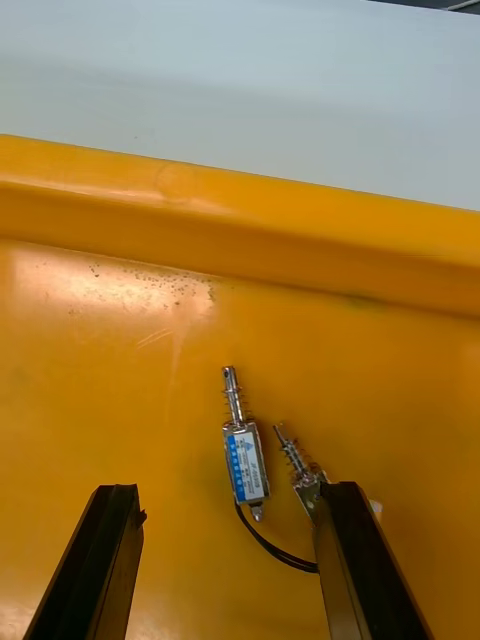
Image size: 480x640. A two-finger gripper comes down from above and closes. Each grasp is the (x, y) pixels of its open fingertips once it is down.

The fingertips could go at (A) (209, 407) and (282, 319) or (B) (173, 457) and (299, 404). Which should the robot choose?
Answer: B

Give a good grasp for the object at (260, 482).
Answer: [[196, 436], [284, 421]]

